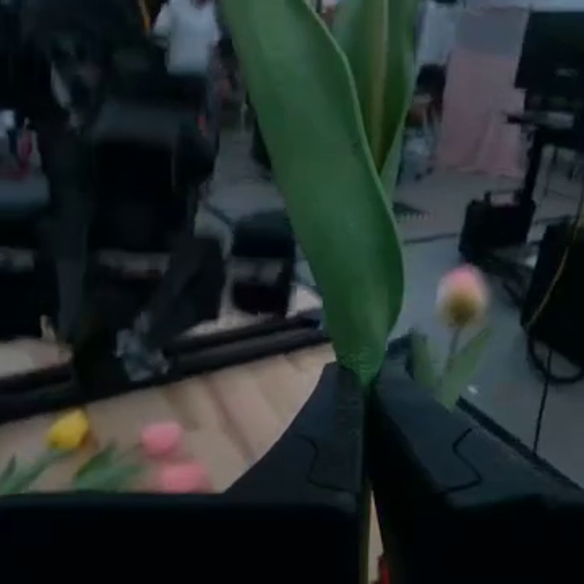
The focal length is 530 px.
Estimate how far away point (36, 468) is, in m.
0.537
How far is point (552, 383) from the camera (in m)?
2.198
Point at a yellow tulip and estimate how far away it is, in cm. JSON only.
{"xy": [70, 430], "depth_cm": 56.2}
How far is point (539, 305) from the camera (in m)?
2.449
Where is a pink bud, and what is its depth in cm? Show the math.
Position in the image: (164, 435)
Endpoints: (140, 440), (182, 440)
Span in the image = 182 − 140 = 42 px
Real span ≈ 4.5 cm
Depth = focal length × real span / span in the image = 530 × 4.5 / 42 = 56.8 cm
